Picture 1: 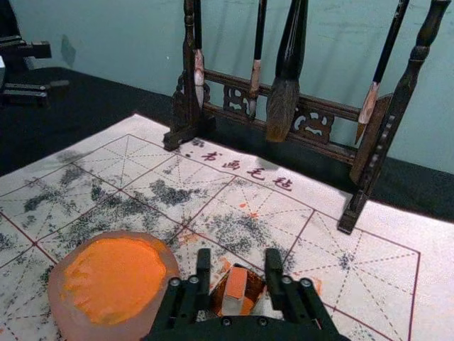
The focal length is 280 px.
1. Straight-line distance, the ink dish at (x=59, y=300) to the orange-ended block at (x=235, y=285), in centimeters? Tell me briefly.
Close to 14.1 centimetres.
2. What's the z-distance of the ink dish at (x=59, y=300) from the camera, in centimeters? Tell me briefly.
About 20.2 centimetres.
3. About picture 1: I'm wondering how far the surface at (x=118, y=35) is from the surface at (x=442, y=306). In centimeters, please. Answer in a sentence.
It's about 64.7 centimetres.
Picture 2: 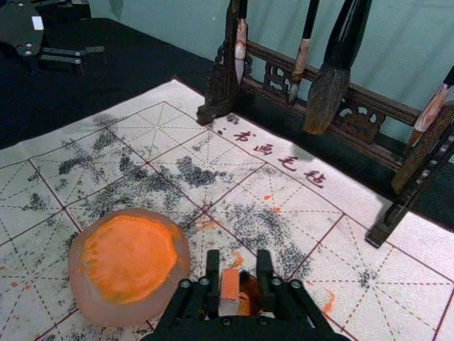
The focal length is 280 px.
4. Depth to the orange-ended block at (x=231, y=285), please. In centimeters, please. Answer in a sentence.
It's 14.1 centimetres away.
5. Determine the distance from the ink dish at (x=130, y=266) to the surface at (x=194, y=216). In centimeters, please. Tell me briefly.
Somewhere around 7.8 centimetres.
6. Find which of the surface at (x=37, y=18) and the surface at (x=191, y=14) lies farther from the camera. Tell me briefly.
The surface at (x=191, y=14).
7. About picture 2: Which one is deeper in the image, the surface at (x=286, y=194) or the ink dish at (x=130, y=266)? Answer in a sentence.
The surface at (x=286, y=194) sits farther back.
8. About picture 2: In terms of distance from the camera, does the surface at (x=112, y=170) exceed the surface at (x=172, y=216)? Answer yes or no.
Yes
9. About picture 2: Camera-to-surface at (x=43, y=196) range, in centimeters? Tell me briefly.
28.6 centimetres, roughly.
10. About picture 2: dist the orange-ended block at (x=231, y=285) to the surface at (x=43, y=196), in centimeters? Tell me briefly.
Close to 24.2 centimetres.
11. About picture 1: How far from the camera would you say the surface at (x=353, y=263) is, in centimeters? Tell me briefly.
24.7 centimetres.
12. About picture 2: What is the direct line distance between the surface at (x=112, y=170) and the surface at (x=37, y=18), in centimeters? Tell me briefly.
Roughly 17.0 centimetres.
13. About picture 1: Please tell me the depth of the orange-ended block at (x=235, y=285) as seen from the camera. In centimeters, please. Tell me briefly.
15.2 centimetres or so.
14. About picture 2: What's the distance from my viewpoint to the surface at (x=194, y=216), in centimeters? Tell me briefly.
27.5 centimetres from the camera.
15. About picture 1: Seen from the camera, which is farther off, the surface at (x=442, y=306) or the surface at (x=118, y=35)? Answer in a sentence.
The surface at (x=118, y=35) is the farther one.
